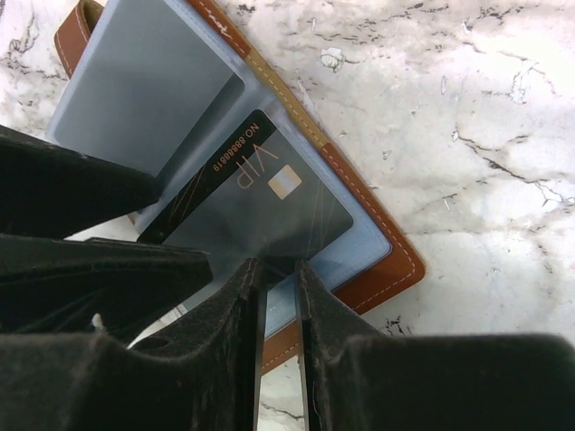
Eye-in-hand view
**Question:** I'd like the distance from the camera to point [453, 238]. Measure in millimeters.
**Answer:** Roughly 129 millimeters

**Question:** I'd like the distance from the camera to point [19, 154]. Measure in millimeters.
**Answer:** Roughly 133 millimeters

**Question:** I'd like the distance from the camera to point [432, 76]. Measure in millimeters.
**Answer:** Roughly 122 millimeters

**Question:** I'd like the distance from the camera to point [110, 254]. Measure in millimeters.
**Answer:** Roughly 108 millimeters

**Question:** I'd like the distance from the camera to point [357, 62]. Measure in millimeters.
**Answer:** Roughly 131 millimeters

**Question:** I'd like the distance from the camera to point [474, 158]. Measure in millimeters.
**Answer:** Roughly 121 millimeters

